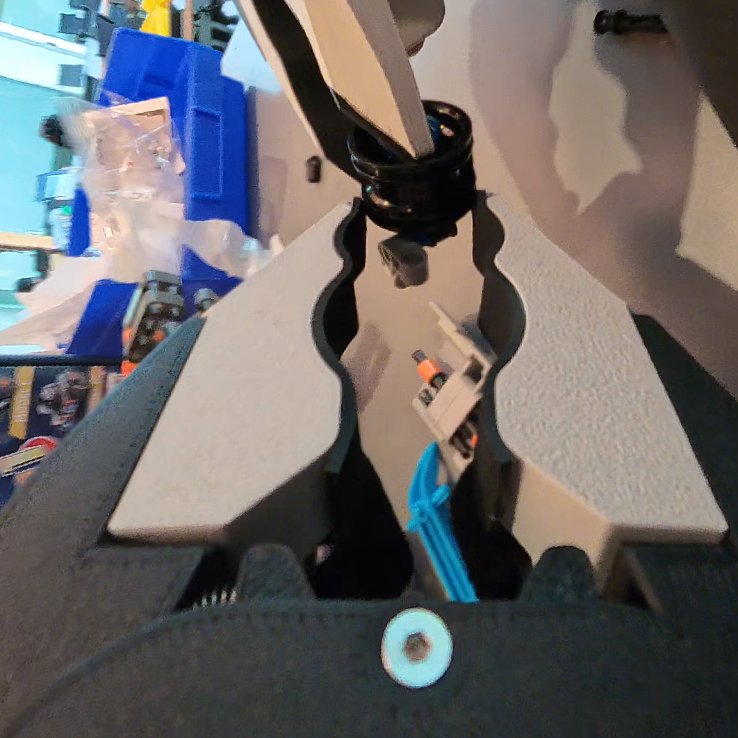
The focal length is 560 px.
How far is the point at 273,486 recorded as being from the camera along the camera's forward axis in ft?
0.236

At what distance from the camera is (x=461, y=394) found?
0.668 ft

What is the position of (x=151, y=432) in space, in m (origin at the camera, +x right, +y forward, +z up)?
(-0.028, 0.079, -0.007)

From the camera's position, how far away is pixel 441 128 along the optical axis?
12.3cm

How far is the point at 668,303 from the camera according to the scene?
5.76 inches

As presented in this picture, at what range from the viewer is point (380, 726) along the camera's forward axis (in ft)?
0.168

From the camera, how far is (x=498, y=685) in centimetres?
5.2

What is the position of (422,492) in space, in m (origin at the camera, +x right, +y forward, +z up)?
(0.021, 0.219, -0.043)

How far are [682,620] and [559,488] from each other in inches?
0.67

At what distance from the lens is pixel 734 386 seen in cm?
13.3

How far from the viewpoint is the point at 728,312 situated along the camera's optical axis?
0.436 feet

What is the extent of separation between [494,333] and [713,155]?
0.278 feet

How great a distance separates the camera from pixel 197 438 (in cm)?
7.8

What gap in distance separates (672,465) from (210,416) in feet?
0.197

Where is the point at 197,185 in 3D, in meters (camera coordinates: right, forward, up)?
(-0.124, 0.399, 0.135)
